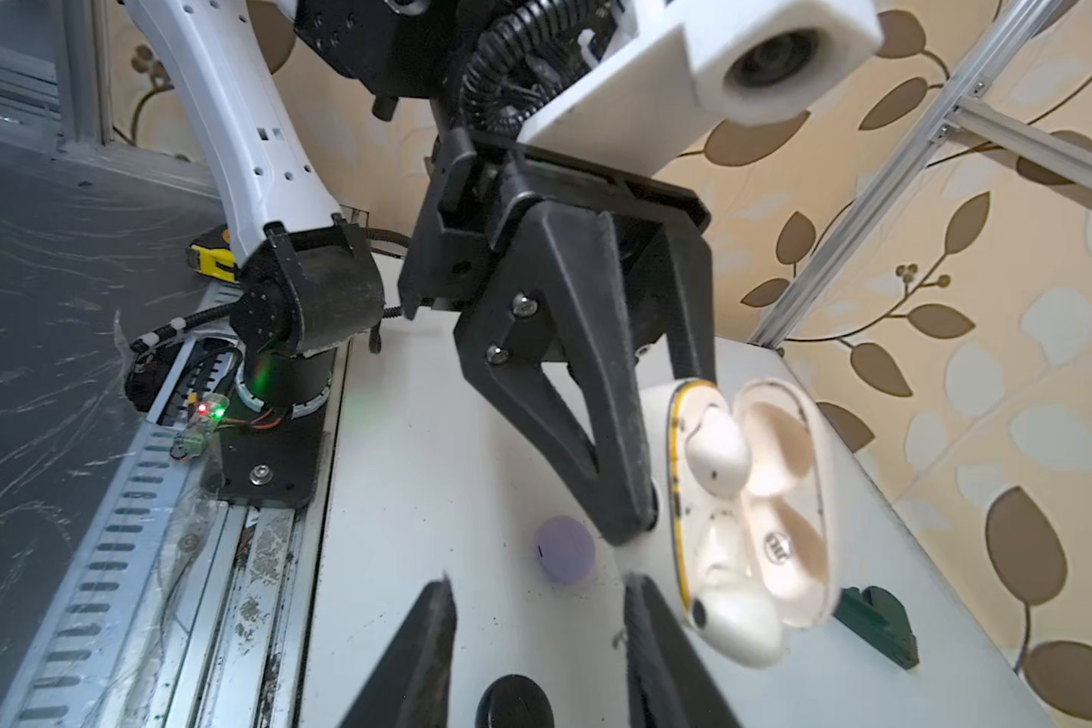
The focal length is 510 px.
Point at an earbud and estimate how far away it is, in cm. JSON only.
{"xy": [719, 455], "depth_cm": 11.3}
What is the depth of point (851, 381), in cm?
80.0
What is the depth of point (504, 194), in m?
0.140
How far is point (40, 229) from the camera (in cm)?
44.1
